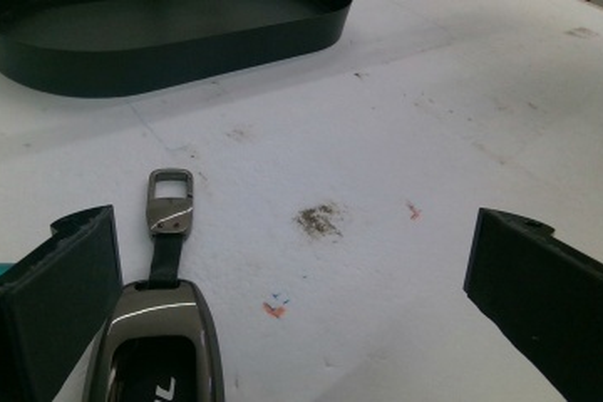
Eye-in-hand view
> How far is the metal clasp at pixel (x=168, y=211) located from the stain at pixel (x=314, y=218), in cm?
7 cm
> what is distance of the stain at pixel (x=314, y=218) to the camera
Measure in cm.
19 cm
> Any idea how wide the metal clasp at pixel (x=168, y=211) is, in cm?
2 cm
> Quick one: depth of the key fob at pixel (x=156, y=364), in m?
0.12 m
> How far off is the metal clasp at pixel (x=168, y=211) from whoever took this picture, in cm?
16 cm
